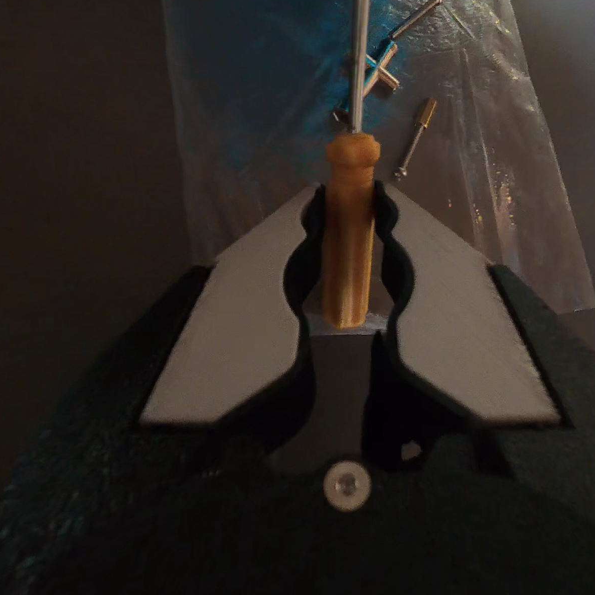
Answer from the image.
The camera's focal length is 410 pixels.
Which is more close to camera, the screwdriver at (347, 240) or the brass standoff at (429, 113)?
screwdriver
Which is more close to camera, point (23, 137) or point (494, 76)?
point (23, 137)
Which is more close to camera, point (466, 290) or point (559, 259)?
point (466, 290)
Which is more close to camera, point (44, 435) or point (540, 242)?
point (44, 435)
